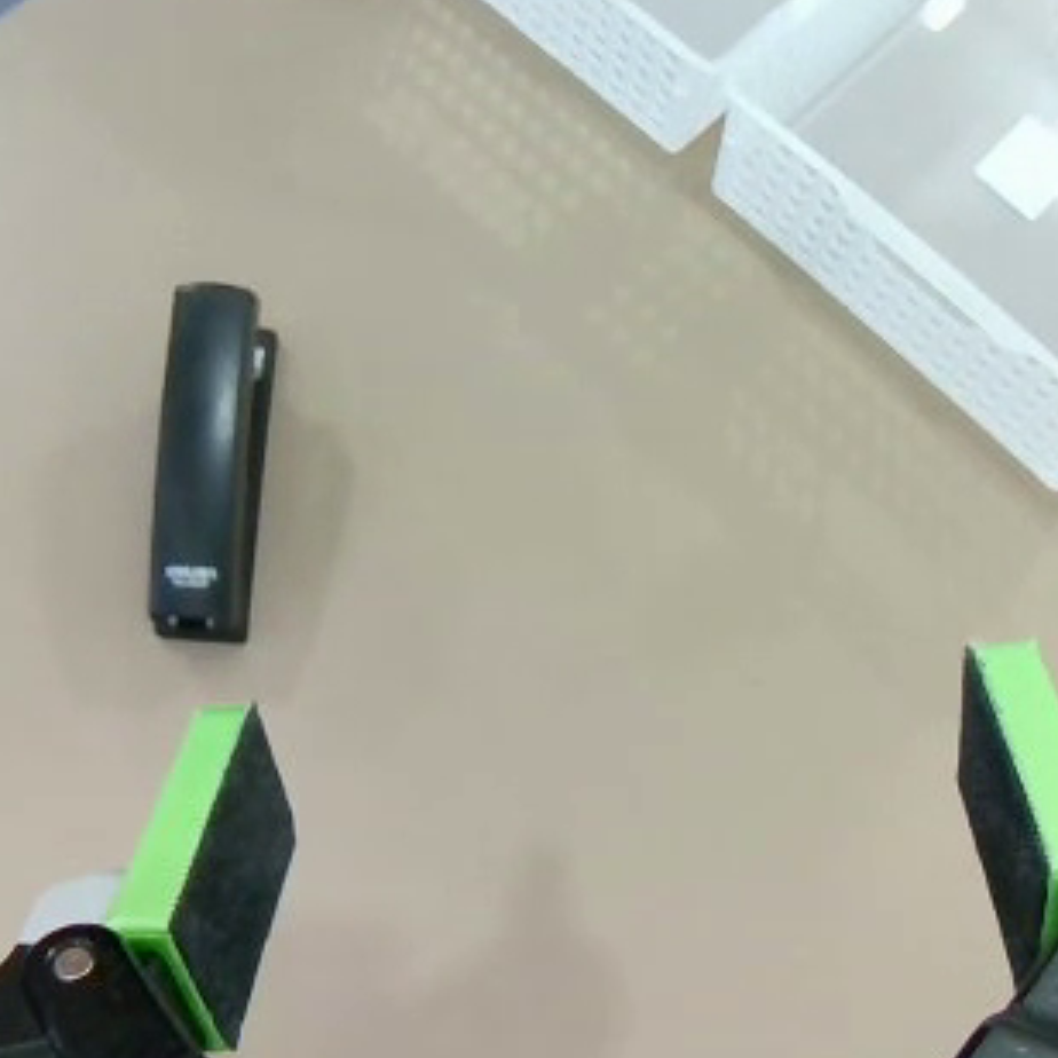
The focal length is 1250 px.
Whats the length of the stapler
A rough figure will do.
119 millimeters
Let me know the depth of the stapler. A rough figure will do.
397 millimeters
